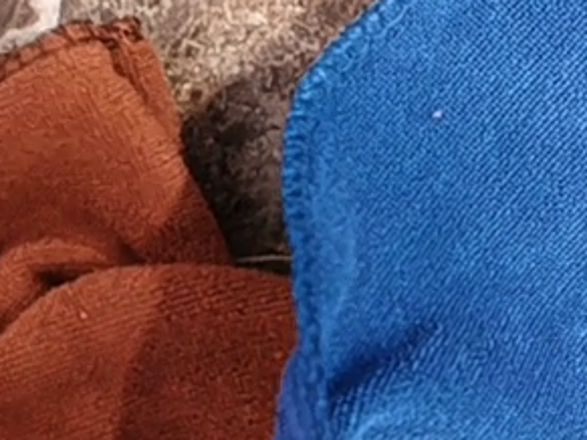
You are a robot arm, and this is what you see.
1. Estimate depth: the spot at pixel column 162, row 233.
approximately 13.4 cm
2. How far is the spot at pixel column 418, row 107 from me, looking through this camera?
approximately 12.7 cm
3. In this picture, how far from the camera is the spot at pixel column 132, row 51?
approximately 12.9 cm
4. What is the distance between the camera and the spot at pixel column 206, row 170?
approximately 14.8 cm
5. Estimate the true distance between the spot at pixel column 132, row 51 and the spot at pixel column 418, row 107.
approximately 5.6 cm
